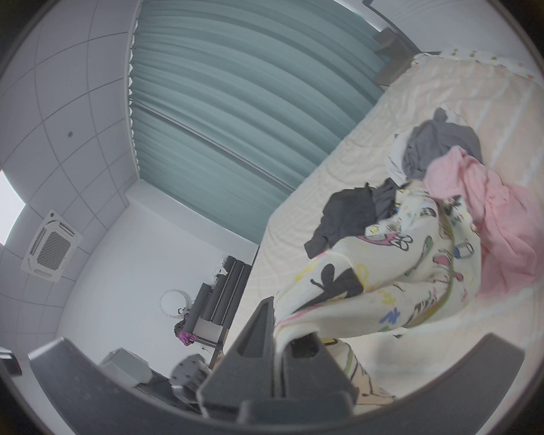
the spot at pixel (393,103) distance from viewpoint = 468 millimetres
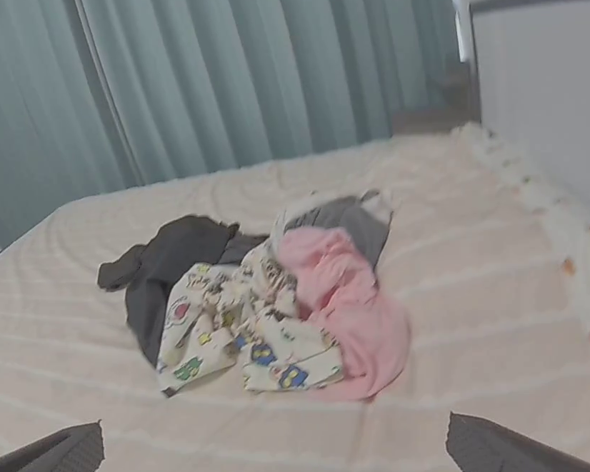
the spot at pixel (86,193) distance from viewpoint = 2041 millimetres
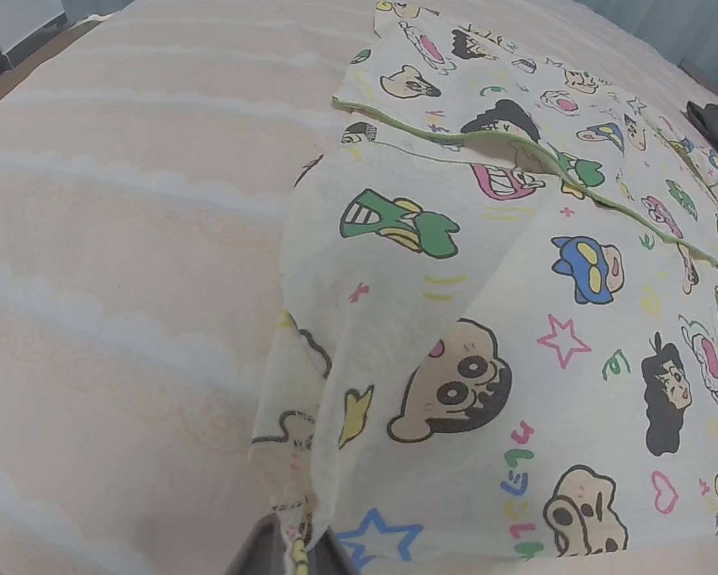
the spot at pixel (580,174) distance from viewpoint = 204 millimetres
